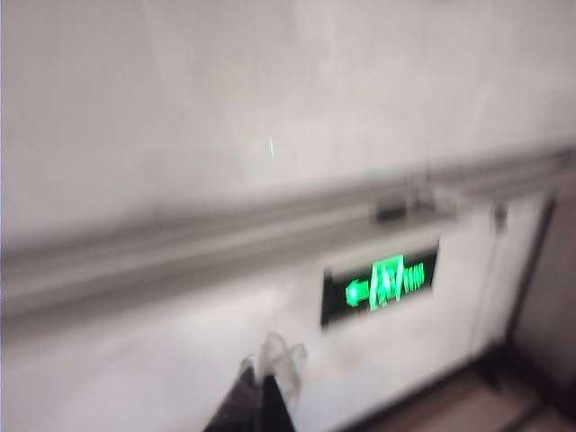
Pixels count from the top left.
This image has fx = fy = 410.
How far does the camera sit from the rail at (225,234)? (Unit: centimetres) 38.9 centimetres
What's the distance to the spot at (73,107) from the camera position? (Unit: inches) 11.0 inches
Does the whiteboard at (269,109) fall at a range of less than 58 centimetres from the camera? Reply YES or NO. YES
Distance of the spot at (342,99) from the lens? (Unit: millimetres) 390 millimetres
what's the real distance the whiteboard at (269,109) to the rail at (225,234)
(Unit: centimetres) 12.4 centimetres
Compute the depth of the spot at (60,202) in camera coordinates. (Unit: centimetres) 30.3 centimetres
